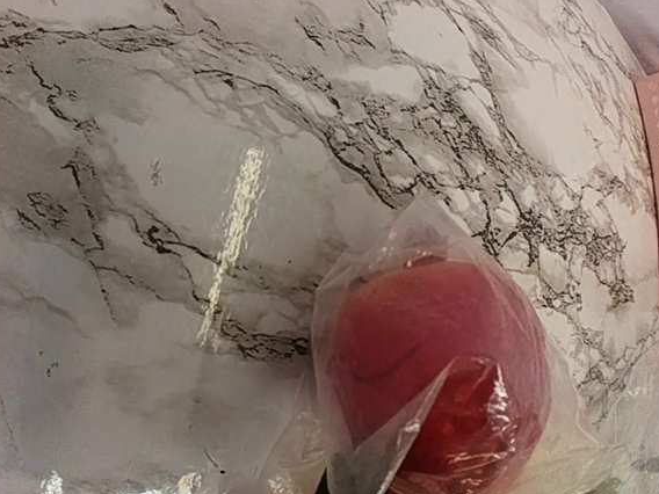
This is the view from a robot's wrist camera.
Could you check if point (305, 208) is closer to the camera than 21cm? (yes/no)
Yes.
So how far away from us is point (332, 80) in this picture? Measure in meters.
Looks like 0.141m.
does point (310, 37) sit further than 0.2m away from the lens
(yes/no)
No.
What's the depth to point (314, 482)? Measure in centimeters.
The camera is 12.8cm from point (314, 482).
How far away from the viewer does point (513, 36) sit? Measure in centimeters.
Around 20.4cm.
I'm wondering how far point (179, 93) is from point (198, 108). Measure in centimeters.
The distance is about 0.8cm.
